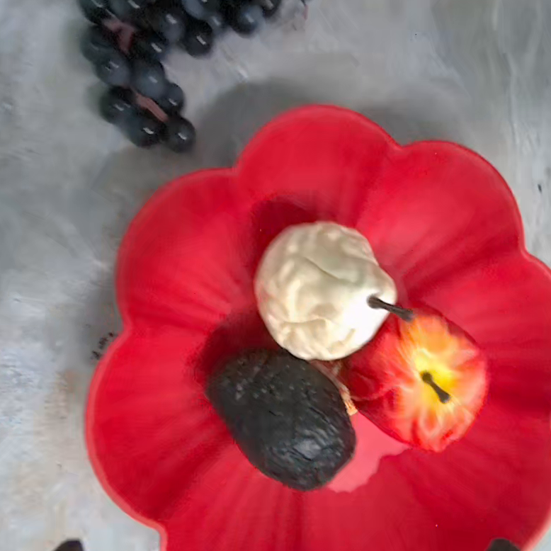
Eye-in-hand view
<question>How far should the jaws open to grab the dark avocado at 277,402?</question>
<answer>5.5 centimeters.</answer>
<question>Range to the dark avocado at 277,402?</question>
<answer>23.0 centimeters.</answer>
